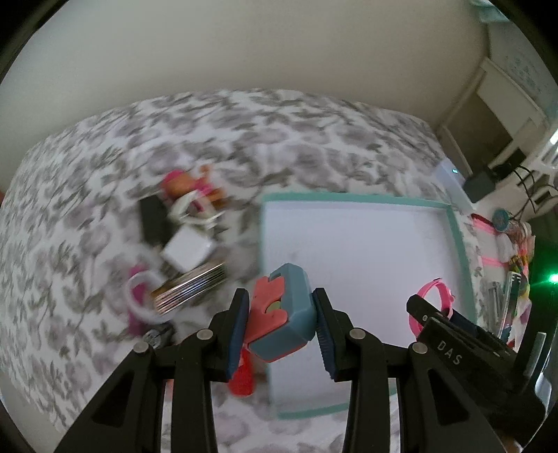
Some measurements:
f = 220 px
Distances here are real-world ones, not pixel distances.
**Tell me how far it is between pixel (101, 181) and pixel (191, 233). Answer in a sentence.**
The 3D distance between pixel (101, 181) and pixel (191, 233) comes to 21.4 centimeters.

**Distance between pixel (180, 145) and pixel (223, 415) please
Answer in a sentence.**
Pixel (223, 415) lies at a distance from pixel (180, 145) of about 34.3 centimeters.

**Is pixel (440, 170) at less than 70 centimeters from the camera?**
Yes

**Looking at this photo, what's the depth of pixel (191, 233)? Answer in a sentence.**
The distance from the camera to pixel (191, 233) is 20.6 centimeters.

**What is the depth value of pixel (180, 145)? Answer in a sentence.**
From the lens, pixel (180, 145) is about 26.2 centimeters away.

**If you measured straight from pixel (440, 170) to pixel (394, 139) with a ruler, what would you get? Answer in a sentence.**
The vector from pixel (440, 170) to pixel (394, 139) has a length of 10.6 centimeters.

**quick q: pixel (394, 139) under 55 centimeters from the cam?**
Yes

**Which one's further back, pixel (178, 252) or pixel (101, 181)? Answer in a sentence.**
Of pixel (178, 252) and pixel (101, 181), the more distant from the viewpoint is pixel (101, 181).

